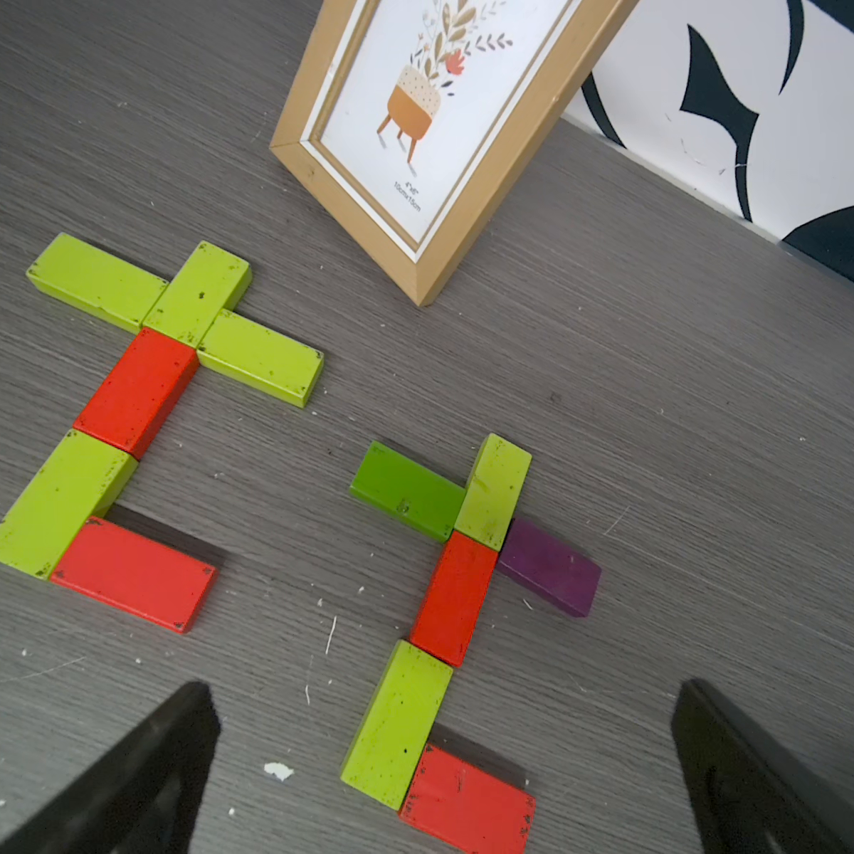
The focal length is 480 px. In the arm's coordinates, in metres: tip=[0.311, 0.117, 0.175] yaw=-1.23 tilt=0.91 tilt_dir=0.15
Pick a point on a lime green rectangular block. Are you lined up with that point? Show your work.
Lime green rectangular block: pixel (405, 704)
Going straight down, the gripper lands at: (382, 677)
Error right in the picture ≈ 0.012 m
Error up in the picture ≈ -0.011 m
Picture right, in the arm's axes = (cos(yaw), sin(yaw)) = (cos(-1.23), sin(-1.23)) = (0.334, -0.942)
Picture up, in the arm's axes = (-sin(yaw), cos(yaw)) = (0.942, 0.334)
Move = error right × picture right + error up × picture up = 0.012 × (0.334, -0.942) + (-0.011) × (0.942, 0.334) = (-0.006, -0.015) m
Target = tip + move = (0.311, 0.117) + (-0.006, -0.015) = (0.305, 0.102) m
Distance to move = √((-0.006)² + (-0.015)²) = 0.016 m
Lined up (within 0.02 m)? 0.016 < 0.02, so yes
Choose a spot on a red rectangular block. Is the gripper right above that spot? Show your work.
Red rectangular block: pixel (462, 805)
Going straight down, the gripper lands at: (382, 677)
Error right in the picture ≈ 0.041 m
Error up in the picture ≈ -0.049 m
Picture right, in the arm's axes = (cos(yaw), sin(yaw)) = (cos(-1.23), sin(-1.23)) = (0.334, -0.942)
Picture up, in the arm's axes = (-sin(yaw), cos(yaw)) = (0.942, 0.334)
Move = error right × picture right + error up × picture up = 0.041 × (0.334, -0.942) + (-0.049) × (0.942, 0.334) = (-0.032, -0.055) m
Target = tip + move = (0.311, 0.117) + (-0.032, -0.055) = (0.279, 0.062) m
Distance to move = √((-0.032)² + (-0.055)²) = 0.064 m
Lined up (within 0.02 m)? 0.064 ≥ 0.02, so no
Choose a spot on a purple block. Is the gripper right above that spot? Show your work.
Purple block: pixel (538, 561)
Going straight down, the gripper lands at: (382, 677)
Error right in the picture ≈ 0.083 m
Error up in the picture ≈ 0.054 m
Picture right, in the arm's axes = (cos(yaw), sin(yaw)) = (cos(-1.23), sin(-1.23)) = (0.334, -0.942)
Picture up, in the arm's axes = (-sin(yaw), cos(yaw)) = (0.942, 0.334)
Move = error right × picture right + error up × picture up = 0.083 × (0.334, -0.942) + 0.054 × (0.942, 0.334) = (0.079, -0.060) m
Target = tip + move = (0.311, 0.117) + (0.079, -0.060) = (0.390, 0.057) m
Distance to move = √(0.079² + (-0.060)²) = 0.099 m
Lined up (within 0.02 m)? 0.099 ≥ 0.02, so no
